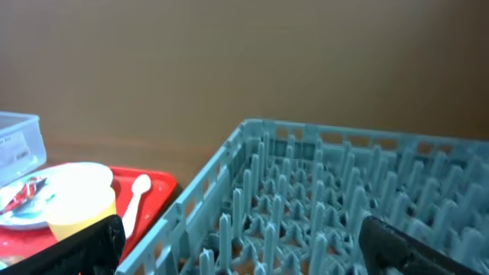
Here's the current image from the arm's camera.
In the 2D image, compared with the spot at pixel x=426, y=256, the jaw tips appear higher.
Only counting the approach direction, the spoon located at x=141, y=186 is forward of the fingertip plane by 31.9 cm.
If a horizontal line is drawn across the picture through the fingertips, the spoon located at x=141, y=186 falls above it.
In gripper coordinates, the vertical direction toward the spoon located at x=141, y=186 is down.
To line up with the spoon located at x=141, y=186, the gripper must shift left.
